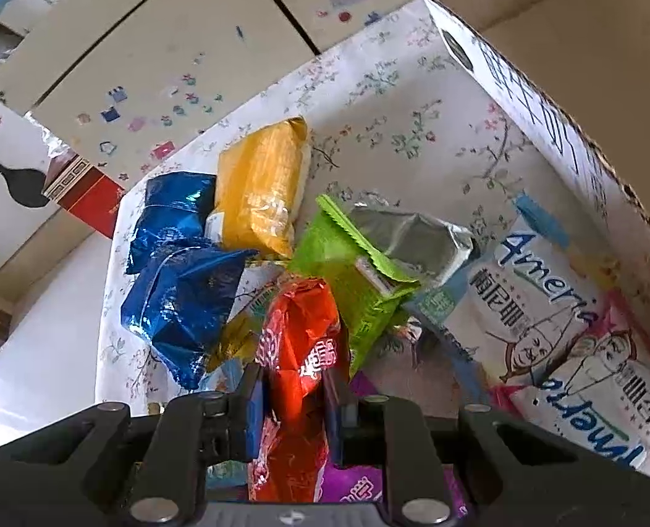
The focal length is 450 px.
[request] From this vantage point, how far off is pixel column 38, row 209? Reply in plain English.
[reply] The depth is 103.2 cm.
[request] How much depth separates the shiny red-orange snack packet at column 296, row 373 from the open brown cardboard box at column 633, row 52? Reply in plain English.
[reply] The open brown cardboard box at column 633, row 52 is 9.6 cm farther back.
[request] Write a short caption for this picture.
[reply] Gripper picking a snack from a box
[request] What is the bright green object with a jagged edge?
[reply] It is a sealed snack packet in a shiny green wrapper.
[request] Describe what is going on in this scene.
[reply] A black gripper is holding a shiny red packet above an open box lined with flower-patterned paper. Other snack packets in blue, yellow, green, purple and white lie in the box. Pale floor tiles with small colored shapes on them can be seen outside it.
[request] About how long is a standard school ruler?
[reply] About 30 centimeters, or 12 inches
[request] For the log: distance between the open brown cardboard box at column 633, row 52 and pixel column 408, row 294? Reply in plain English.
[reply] That's roughly 21.5 cm.
